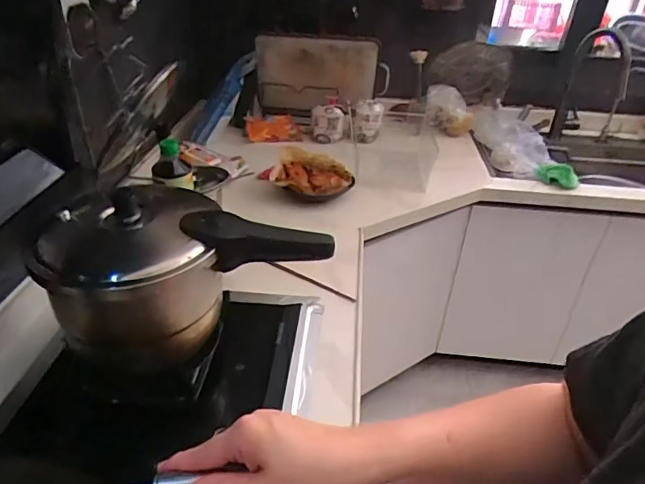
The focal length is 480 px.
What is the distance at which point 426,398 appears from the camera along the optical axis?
1738 mm

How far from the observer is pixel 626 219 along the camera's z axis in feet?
4.66

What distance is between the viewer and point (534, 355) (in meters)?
1.77

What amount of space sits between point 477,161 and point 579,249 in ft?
1.35

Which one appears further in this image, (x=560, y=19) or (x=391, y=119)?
(x=560, y=19)

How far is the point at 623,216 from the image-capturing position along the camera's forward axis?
4.637 ft

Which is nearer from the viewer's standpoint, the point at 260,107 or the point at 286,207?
the point at 286,207

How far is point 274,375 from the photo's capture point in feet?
2.75

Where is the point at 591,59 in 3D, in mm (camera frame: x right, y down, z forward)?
(998, -677, 1813)

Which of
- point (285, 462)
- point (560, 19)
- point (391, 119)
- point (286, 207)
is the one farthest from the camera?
point (560, 19)

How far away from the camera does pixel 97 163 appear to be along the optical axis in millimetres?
1052

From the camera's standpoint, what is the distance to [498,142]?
160.9 centimetres

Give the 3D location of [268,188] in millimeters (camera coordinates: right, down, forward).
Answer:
(-134, -130, 1180)

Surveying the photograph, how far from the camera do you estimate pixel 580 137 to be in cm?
175.4

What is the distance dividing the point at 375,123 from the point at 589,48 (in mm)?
880

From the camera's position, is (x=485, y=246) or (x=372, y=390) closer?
(x=485, y=246)

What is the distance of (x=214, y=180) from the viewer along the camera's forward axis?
3.720 ft

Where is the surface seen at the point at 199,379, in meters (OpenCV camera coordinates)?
(-0.190, 0.212, 0.742)

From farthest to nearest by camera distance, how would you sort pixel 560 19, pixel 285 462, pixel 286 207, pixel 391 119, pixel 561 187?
pixel 560 19 > pixel 391 119 > pixel 561 187 > pixel 286 207 > pixel 285 462

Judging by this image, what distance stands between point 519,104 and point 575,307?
74.3 centimetres

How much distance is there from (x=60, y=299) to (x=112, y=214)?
0.425 ft

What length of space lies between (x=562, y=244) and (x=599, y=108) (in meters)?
0.69

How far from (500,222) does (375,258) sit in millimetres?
384
